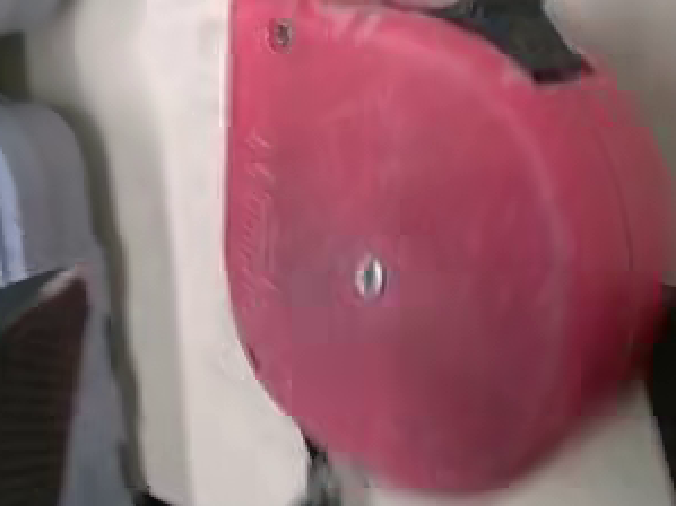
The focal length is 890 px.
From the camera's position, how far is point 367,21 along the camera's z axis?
0.304 ft

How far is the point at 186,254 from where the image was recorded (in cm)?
14.8

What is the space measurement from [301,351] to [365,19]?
4.4cm

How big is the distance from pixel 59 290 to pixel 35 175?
4.9 centimetres

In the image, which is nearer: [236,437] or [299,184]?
[299,184]

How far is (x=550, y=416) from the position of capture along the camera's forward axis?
0.289 ft

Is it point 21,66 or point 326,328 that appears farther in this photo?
point 21,66

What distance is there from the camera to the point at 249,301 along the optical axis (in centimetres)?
12.2

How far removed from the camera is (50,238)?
0.145 meters

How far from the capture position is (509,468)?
0.093m

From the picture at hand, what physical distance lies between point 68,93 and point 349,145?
76 millimetres

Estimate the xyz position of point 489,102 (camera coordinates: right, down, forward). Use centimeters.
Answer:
(1.4, -1.4, 8.4)

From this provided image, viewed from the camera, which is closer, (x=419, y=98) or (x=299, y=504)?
(x=419, y=98)

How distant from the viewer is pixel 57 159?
14.4 cm

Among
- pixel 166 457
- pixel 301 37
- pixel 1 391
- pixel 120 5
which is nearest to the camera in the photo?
pixel 1 391

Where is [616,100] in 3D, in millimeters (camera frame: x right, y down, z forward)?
(27, -15, 89)

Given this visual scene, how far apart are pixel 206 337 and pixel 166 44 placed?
0.049 m

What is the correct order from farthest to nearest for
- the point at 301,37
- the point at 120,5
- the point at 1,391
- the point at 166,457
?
the point at 166,457 → the point at 120,5 → the point at 301,37 → the point at 1,391

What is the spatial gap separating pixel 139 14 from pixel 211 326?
0.172 ft

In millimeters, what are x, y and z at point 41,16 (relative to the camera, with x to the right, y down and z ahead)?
(-50, -40, 145)

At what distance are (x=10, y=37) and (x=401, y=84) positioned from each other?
0.322 ft

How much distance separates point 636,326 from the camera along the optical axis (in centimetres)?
9.0

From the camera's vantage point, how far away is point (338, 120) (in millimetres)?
99
